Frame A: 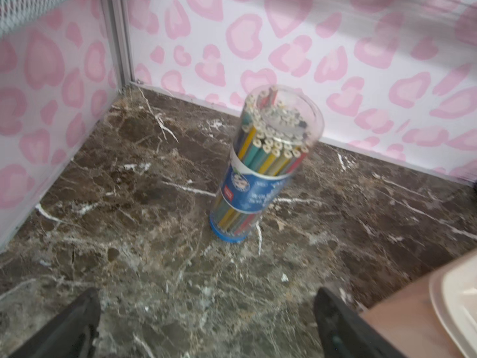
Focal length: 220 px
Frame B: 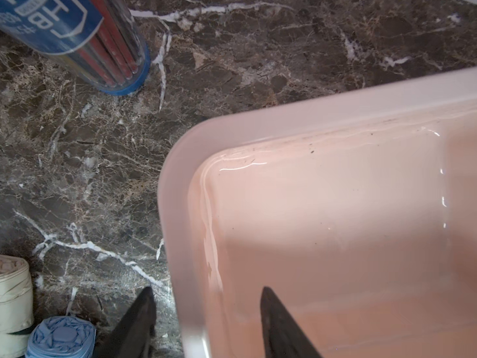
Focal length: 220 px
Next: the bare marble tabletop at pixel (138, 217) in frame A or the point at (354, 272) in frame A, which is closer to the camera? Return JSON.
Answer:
{"estimate": "bare marble tabletop at pixel (138, 217) in frame A"}
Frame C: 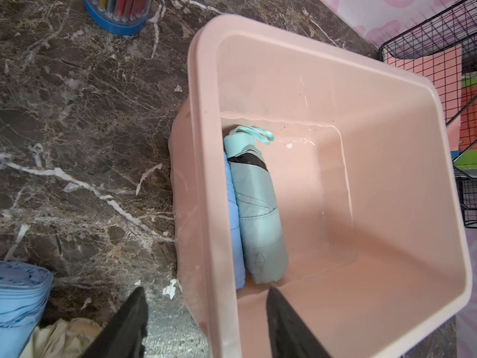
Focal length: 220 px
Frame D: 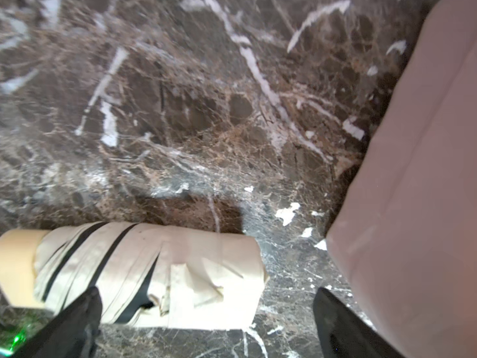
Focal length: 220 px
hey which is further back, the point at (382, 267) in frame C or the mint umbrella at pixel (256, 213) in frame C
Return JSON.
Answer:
{"estimate": "point at (382, 267) in frame C"}
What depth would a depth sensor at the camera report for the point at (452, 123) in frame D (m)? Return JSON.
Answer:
{"estimate_m": 0.114}
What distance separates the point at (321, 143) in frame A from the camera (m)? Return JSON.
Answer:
{"estimate_m": 0.503}
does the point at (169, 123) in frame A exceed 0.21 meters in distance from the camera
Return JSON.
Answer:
{"estimate": true}
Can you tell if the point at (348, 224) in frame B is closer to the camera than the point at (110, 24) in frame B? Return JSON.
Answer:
{"estimate": false}
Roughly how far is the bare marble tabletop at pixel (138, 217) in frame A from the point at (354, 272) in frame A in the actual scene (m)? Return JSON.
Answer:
{"estimate_m": 0.331}
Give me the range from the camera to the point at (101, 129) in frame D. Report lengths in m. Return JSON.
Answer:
{"estimate_m": 0.122}
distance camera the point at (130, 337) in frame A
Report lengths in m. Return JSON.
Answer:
{"estimate_m": 0.237}
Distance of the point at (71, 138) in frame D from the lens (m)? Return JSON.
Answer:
{"estimate_m": 0.119}
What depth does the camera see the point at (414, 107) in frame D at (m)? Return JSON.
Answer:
{"estimate_m": 0.135}
